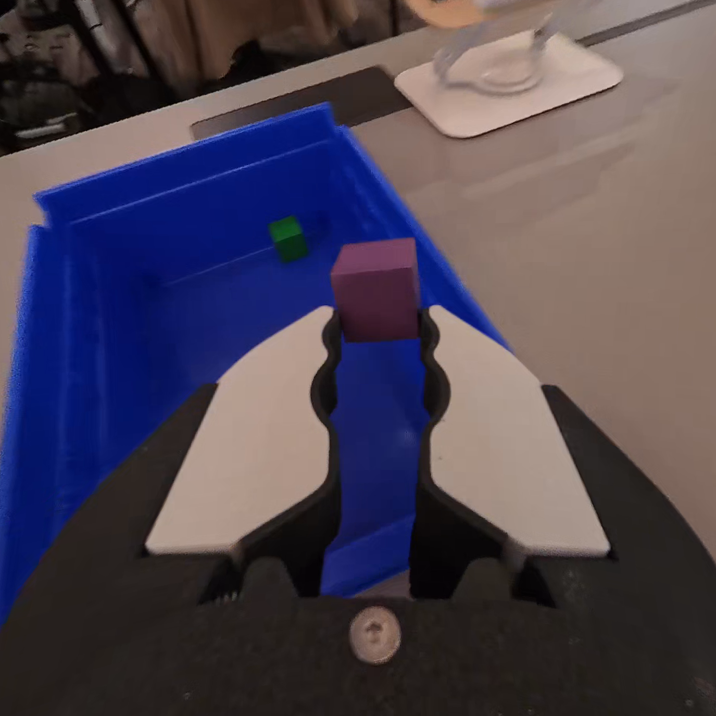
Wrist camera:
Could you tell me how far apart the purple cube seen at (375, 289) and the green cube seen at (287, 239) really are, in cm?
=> About 25 centimeters.
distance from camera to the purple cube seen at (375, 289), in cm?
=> 12 centimeters, roughly.
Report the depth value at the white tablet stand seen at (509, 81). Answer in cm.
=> I'd say 46 centimeters.
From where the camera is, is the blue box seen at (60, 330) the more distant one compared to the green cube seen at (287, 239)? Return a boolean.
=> False
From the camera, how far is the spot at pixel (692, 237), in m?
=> Maybe 0.32 meters.
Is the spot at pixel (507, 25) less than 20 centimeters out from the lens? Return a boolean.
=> False
